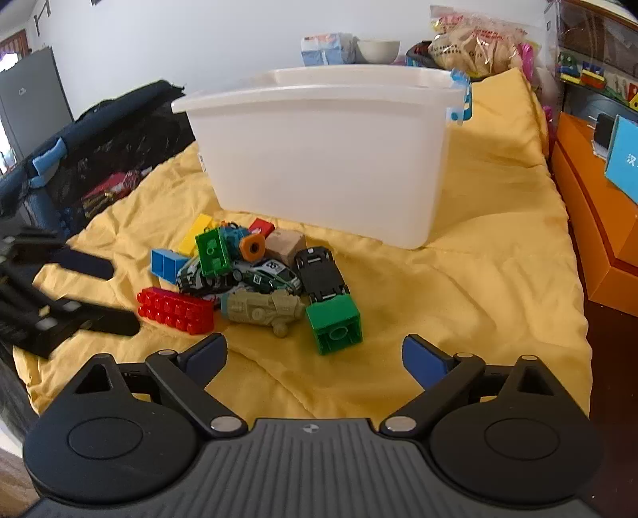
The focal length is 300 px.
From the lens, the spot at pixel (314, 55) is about 57.1 cm away.
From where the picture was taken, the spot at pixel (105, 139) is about 46.9 cm away.
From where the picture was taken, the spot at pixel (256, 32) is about 70.6 cm away.
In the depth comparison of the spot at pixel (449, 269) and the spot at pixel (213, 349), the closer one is the spot at pixel (213, 349).
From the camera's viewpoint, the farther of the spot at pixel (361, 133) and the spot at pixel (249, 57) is the spot at pixel (249, 57).
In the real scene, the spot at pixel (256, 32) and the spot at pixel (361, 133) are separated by 86.3 cm, point to point.
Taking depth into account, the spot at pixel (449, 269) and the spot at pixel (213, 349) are 19.6 cm apart.
